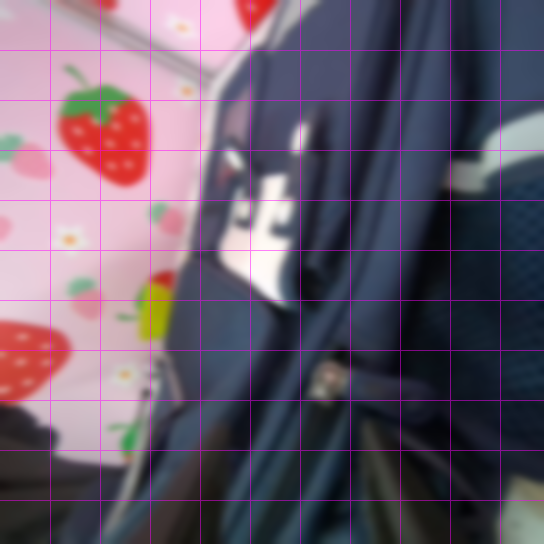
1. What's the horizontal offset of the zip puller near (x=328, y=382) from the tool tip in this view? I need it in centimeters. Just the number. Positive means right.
1.2
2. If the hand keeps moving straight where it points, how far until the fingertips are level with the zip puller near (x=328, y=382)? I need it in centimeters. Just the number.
1.1
